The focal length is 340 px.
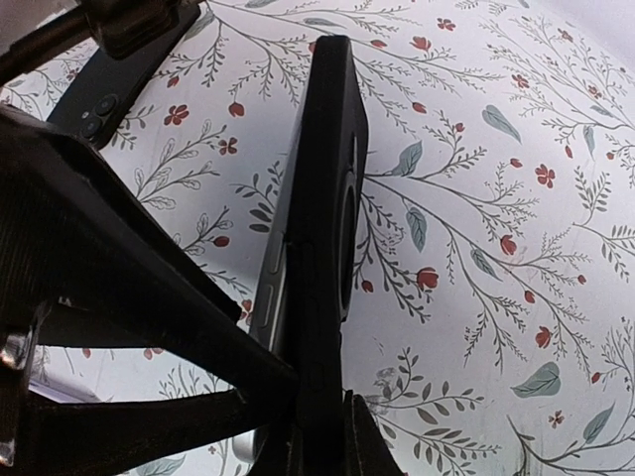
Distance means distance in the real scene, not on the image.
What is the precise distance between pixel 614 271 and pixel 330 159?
0.685 ft

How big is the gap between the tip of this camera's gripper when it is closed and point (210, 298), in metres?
0.05

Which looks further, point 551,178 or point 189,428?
point 551,178

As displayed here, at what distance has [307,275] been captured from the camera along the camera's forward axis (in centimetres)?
7.9

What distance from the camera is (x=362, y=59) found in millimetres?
203

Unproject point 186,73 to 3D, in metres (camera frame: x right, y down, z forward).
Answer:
(-0.090, -0.110, 0.199)

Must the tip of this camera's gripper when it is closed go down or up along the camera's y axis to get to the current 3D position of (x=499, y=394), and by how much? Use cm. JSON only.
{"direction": "down", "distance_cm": 2.8}

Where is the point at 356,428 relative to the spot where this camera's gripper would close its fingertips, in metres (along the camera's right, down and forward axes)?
(0.007, -0.007, -0.022)

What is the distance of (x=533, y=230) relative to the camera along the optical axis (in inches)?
6.66

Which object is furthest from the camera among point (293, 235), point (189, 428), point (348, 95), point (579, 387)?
point (579, 387)

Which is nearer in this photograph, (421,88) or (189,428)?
(189,428)

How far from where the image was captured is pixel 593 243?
0.549ft

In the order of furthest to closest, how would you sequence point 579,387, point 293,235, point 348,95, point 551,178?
point 551,178
point 579,387
point 348,95
point 293,235

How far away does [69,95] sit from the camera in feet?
0.62

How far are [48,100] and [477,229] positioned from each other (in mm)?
324

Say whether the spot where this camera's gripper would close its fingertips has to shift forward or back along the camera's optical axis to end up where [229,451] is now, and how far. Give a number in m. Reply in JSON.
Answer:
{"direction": "forward", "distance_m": 0.042}

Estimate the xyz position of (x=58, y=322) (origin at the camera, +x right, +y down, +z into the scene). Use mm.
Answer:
(-81, 27, 82)

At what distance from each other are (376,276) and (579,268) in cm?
13.0

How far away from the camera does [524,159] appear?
0.601 feet

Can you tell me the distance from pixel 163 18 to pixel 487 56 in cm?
23.0

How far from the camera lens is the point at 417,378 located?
147 mm

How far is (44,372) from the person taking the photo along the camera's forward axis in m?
0.14

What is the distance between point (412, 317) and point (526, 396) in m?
0.08

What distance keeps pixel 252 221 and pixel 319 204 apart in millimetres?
91

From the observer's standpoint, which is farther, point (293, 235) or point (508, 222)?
point (508, 222)

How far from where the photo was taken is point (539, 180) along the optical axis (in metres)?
0.18

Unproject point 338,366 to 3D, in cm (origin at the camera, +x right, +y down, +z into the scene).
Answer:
(0.5, 3.1, 7.6)
